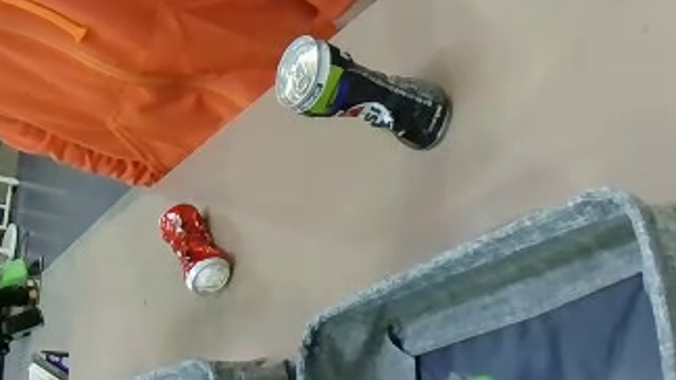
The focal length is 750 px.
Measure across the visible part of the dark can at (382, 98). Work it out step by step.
Physical size ≈ 14.1 cm
Edges: (278, 67), (450, 119)
Size in pixels = √((450 - 278)² + (119 - 67)²) = 180 px
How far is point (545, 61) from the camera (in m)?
0.494
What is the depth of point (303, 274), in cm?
70.2
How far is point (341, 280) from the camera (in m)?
0.650
